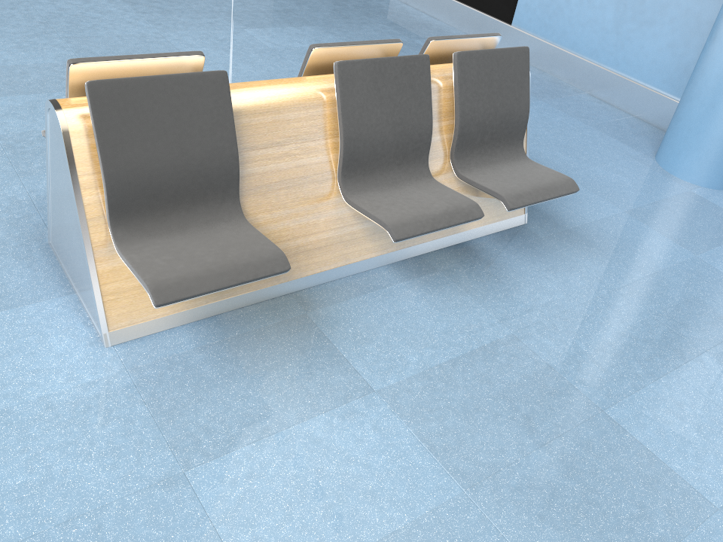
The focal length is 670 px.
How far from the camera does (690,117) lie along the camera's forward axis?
14.2 ft

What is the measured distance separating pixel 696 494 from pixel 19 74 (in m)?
4.34

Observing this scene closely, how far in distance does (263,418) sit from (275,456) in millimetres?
161

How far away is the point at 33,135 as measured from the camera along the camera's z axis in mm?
3631

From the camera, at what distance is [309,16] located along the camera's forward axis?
6.27m

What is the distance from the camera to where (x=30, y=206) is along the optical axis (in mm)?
3085

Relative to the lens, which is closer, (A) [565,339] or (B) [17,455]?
(B) [17,455]

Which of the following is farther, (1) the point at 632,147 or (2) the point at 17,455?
(1) the point at 632,147

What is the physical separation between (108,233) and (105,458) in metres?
0.77

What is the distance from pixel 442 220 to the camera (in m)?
2.75

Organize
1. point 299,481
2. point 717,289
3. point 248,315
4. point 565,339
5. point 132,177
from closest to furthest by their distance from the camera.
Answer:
point 299,481 < point 132,177 < point 248,315 < point 565,339 < point 717,289

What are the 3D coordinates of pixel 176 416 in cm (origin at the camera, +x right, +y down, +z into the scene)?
(-61, 48, 223)

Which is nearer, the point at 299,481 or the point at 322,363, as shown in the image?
the point at 299,481

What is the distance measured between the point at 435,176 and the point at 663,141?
7.55 feet

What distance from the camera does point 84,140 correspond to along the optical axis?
2.23 metres

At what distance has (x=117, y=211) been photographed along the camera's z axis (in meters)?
2.30

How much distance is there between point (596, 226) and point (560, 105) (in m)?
1.93

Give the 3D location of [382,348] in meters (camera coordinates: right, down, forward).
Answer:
(0.09, 0.31, 2.66)

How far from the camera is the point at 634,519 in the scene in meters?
2.17

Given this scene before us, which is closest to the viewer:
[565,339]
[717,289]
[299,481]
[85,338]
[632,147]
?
[299,481]

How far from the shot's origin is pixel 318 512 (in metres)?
2.02

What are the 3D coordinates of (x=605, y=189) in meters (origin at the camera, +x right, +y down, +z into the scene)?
(1.53, -0.51, 4.17)

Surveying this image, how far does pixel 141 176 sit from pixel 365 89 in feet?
3.25
